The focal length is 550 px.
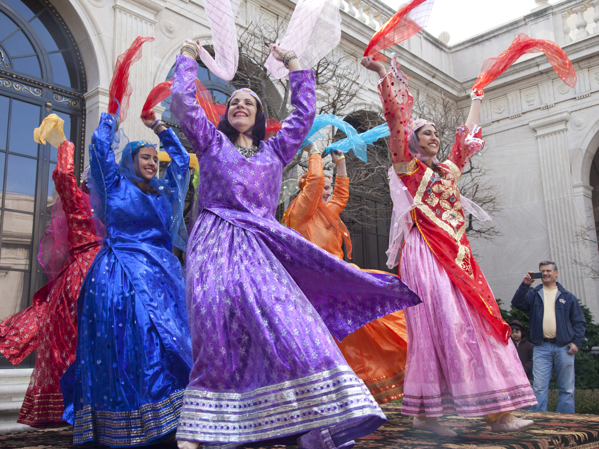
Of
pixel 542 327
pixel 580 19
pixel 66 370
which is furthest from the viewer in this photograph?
pixel 580 19

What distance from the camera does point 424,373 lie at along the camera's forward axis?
3.11m

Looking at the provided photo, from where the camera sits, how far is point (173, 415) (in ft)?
8.70

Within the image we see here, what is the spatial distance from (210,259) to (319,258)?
1.55ft

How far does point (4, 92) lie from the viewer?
21.3 feet

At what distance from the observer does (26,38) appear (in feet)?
22.5

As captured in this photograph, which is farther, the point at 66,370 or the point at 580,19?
the point at 580,19

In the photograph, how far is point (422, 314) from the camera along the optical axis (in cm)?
324

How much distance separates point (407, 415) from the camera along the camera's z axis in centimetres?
319

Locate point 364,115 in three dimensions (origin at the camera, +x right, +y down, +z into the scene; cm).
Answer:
(123, -208, 1053)

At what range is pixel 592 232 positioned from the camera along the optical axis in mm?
11701

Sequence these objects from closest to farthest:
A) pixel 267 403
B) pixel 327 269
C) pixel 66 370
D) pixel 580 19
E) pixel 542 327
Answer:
pixel 267 403
pixel 327 269
pixel 66 370
pixel 542 327
pixel 580 19

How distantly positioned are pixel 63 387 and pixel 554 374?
794 centimetres

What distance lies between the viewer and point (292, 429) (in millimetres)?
1913

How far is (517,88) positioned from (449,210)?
10820 mm

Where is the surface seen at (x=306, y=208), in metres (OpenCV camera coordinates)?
(0.06, -0.13, 4.43)

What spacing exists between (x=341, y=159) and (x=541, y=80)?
995 centimetres

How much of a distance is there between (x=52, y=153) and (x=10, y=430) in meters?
3.70

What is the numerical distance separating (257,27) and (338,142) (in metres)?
4.64

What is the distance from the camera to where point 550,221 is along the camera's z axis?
475 inches

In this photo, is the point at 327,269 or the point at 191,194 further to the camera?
the point at 191,194

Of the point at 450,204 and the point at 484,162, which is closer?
the point at 450,204

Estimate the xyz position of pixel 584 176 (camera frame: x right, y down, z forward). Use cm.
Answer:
(614, -104, 1194)
